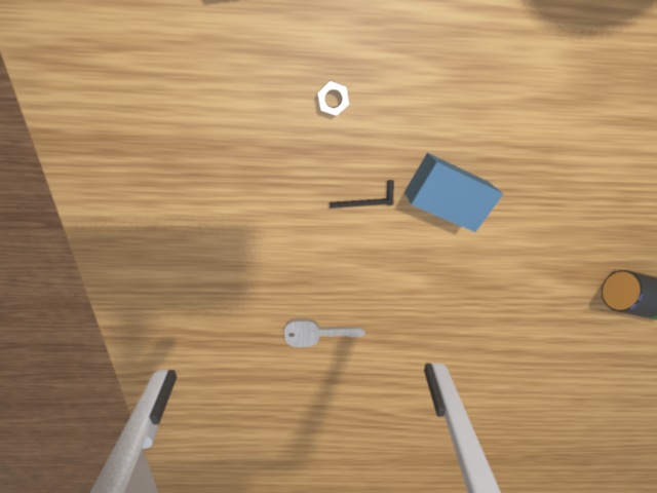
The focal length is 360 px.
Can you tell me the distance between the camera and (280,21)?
15.7 centimetres

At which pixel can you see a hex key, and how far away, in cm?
(368,201), 19.7 cm

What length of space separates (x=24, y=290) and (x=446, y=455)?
1.533 m

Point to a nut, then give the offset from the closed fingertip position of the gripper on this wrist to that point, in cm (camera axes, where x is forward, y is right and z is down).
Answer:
(336, 108), offset (2.8, 1.4, -11.3)

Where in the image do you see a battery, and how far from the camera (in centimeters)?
[631, 294], 21.2 centimeters

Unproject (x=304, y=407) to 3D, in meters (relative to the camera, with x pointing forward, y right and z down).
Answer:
(0.287, -0.019, 0.128)

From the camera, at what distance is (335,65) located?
16.6 centimetres

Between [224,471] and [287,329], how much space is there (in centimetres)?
18.8

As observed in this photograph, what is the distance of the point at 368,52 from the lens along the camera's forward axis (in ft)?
0.537

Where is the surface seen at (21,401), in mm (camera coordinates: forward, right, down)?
(1577, -1348, 677)

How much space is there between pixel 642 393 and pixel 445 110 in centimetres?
29.2

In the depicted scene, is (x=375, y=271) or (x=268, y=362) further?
(x=268, y=362)

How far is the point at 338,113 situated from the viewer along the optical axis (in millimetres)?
170

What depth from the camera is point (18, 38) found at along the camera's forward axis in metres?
0.157

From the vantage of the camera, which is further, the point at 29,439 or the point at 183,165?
the point at 29,439

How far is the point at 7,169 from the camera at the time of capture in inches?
42.11

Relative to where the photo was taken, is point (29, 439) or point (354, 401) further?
point (29, 439)

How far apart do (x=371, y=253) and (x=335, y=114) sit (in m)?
0.084

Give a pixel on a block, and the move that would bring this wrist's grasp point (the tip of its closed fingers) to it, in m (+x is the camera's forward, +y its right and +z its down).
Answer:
(452, 193), offset (0.039, 0.073, -0.075)

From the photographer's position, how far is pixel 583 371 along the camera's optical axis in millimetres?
274

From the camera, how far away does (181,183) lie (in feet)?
0.630
